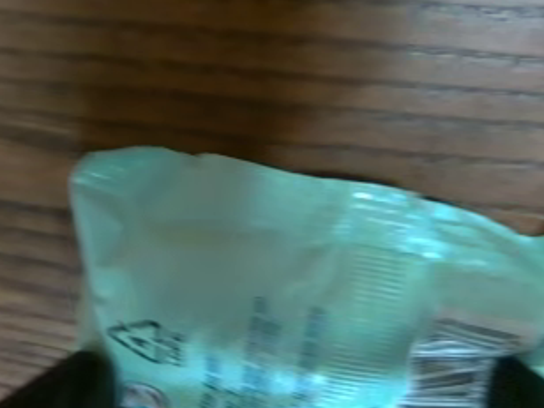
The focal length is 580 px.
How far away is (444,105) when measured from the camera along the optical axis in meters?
0.08

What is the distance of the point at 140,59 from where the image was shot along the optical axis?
0.276 feet

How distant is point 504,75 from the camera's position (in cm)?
8.1

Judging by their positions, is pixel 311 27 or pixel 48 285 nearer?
pixel 311 27

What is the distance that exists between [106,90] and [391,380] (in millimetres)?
63

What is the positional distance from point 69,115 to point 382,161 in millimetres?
48

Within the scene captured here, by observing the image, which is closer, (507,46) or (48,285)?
(507,46)

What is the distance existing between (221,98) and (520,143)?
45 millimetres

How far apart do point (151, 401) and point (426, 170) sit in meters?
0.06

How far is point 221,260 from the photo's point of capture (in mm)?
87

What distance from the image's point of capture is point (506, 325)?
89mm

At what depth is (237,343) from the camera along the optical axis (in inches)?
3.50

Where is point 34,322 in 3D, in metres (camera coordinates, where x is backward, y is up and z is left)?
(-0.106, -0.021, 0.043)

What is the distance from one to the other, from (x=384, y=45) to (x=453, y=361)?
50 millimetres

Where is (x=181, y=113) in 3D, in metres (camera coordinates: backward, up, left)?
(-0.087, 0.014, 0.014)

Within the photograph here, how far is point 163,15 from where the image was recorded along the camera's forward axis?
81 millimetres

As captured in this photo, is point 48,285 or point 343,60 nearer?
point 343,60

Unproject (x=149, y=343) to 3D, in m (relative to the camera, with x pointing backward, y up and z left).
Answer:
(-0.091, -0.022, 0.019)

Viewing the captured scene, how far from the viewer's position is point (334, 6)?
0.08 meters

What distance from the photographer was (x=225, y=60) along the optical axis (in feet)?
0.27

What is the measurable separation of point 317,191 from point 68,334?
0.05 metres
